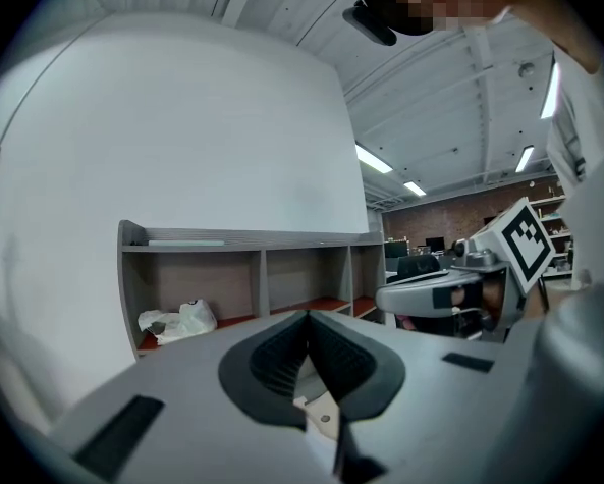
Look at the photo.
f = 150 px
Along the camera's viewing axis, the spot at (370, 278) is 72.5 cm out.
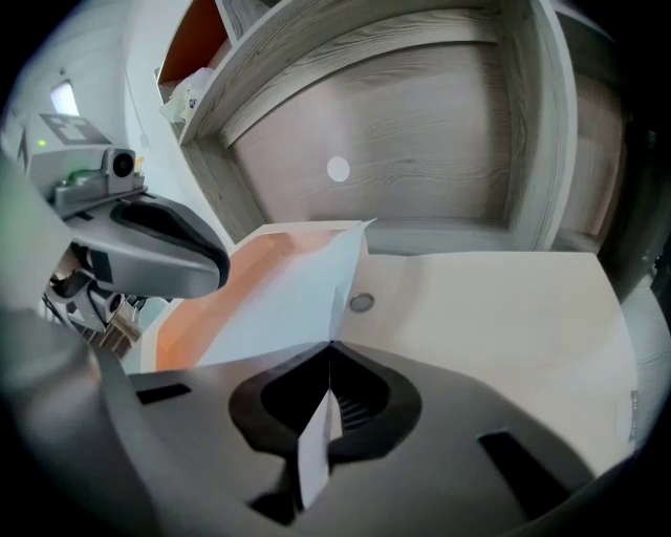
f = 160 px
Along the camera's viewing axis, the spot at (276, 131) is 26.9 cm out.
